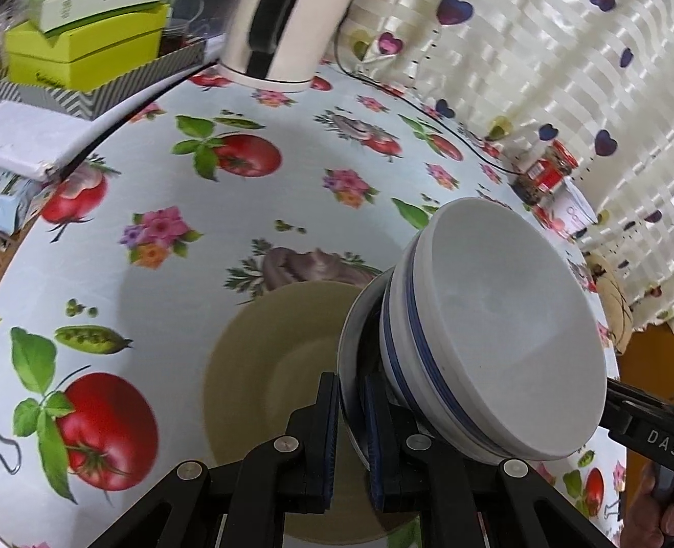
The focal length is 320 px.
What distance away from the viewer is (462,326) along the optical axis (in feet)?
0.44

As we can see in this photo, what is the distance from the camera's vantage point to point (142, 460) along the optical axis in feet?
0.40

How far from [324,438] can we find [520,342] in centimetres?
10.8

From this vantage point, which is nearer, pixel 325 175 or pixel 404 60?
pixel 325 175

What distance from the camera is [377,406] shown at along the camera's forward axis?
90 millimetres

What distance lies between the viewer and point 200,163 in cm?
24.7

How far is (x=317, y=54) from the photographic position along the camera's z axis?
35.6cm

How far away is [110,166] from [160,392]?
0.647ft

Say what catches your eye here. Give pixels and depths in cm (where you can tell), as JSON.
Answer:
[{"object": "beige plate", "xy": [269, 368], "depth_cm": 15.3}, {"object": "kettle", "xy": [289, 20]}, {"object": "small white plate", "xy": [351, 337], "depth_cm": 12.3}]

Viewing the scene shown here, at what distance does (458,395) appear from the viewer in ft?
0.25

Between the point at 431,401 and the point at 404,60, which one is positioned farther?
the point at 404,60

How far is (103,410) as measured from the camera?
12.6 centimetres

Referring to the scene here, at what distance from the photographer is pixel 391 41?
1.556 ft

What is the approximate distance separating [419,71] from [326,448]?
61.2 centimetres

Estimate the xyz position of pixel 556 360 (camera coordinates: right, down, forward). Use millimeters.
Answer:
(104, 39, 119)

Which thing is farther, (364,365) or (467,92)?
(467,92)

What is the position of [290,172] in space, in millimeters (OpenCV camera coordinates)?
(-44, -94, 280)

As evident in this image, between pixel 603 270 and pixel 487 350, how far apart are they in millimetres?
806
